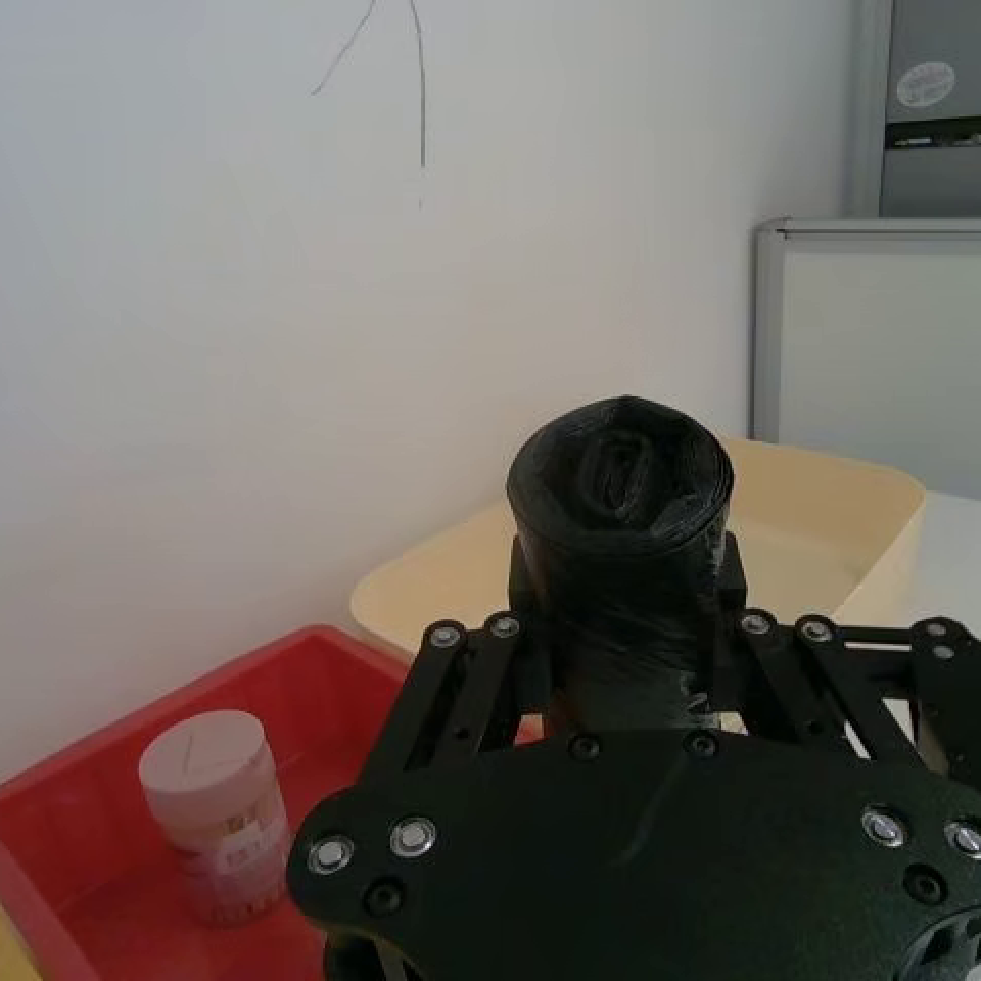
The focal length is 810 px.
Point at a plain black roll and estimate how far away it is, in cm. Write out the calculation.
Position in the image: (620, 489)
Endpoints: (527, 568), (719, 558)
Apparent size = √((719 - 527)² + (568 - 558)²) = 192 px
True size ≈ 3.7 cm
Depth = focal length · true size / apparent size = 810 · 3.7 / 192 = 15.6 cm
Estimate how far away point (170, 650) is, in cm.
43.6
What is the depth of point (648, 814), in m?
0.106
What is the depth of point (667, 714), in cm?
16.2
